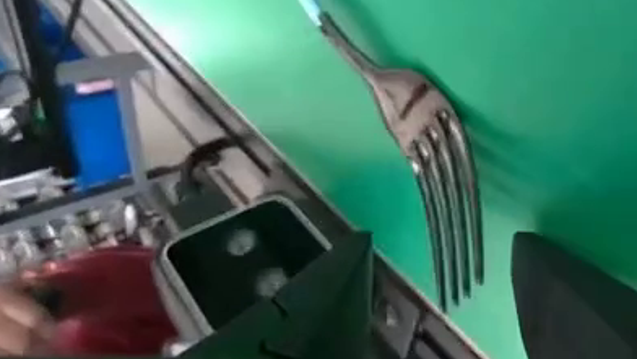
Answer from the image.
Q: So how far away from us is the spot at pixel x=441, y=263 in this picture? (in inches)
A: It's about 4.6 in away.
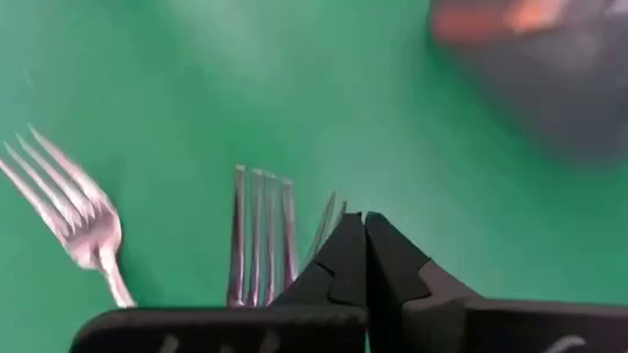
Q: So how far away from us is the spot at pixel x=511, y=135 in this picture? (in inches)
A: It's about 7.4 in away.
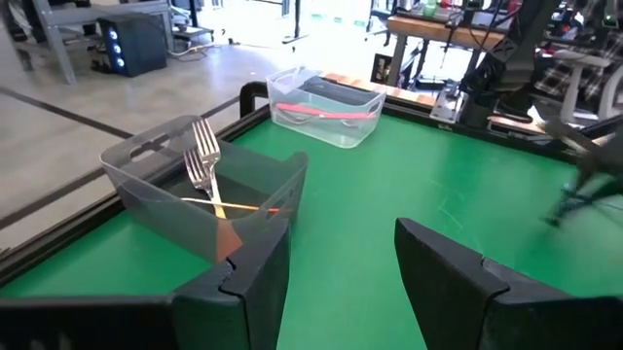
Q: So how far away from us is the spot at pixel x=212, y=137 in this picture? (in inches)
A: It's about 16.7 in away.
